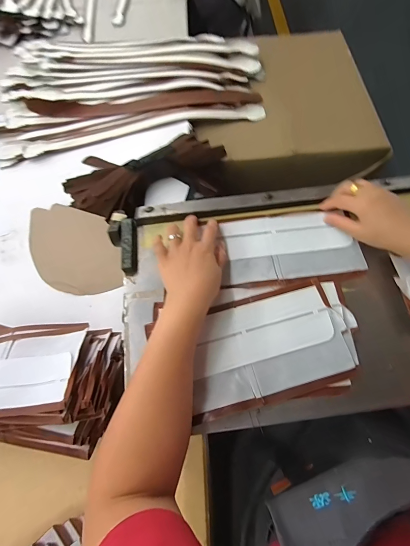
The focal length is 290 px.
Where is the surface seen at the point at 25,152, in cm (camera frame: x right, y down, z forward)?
(-41.5, -27.8, 67.9)

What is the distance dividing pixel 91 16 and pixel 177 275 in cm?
105.1

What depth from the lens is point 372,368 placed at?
1.133 ft

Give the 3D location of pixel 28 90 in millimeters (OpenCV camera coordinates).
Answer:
(-471, -487, 782)

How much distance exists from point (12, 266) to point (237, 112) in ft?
2.050

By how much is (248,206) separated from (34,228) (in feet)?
1.430

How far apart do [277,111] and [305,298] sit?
559mm

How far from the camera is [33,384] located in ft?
1.160

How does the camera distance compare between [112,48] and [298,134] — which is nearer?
[298,134]

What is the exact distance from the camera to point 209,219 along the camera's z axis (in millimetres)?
434

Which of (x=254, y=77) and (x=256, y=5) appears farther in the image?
(x=256, y=5)

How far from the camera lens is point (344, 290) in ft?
1.274

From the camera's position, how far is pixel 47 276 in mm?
559

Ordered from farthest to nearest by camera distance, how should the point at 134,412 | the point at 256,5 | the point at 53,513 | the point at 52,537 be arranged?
the point at 256,5 > the point at 53,513 > the point at 52,537 > the point at 134,412

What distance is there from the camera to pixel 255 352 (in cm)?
35.2

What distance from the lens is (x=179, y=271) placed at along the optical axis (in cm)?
34.9

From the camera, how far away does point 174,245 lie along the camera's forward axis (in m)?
0.378

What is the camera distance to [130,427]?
279mm

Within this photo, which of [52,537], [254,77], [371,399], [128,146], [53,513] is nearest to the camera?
[371,399]

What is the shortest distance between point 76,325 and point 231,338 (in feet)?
0.720

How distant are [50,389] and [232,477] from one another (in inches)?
12.71

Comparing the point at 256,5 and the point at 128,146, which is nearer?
the point at 128,146

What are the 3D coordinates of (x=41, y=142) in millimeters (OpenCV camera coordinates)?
(-388, -312, 699)
